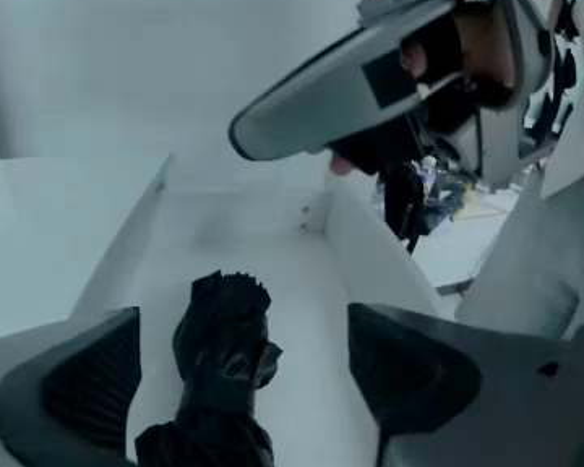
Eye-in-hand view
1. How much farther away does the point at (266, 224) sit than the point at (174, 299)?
3.8 inches
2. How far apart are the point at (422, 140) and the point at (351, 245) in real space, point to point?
7.5 inches
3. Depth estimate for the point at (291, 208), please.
14.8 inches
